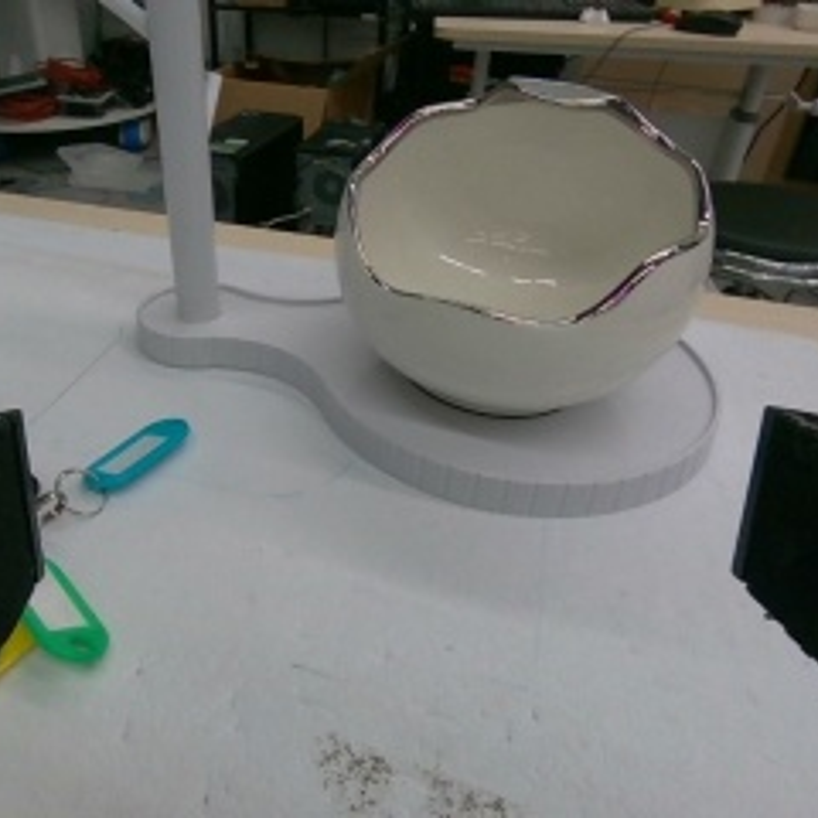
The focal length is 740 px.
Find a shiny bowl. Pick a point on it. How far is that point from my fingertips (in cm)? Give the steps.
Where the fingertips would meet: at (364, 451), depth ≈ 11.2 cm
Shiny bowl: at (526, 226), depth ≈ 31.1 cm
Forward = object depth − fingertip depth = 31.1 − 11.2 = 19.9 cm
Right of the fingertips ≈ 8.4 cm
Down from the fingertips ≈ -8.3 cm
Straight-line distance = √(forward² + right² + down²) = √(19.9² + 8.4² + (-8.3)²) = 23.1 cm
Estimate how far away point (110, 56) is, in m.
2.860
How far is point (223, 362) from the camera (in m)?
0.331
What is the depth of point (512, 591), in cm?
23.0
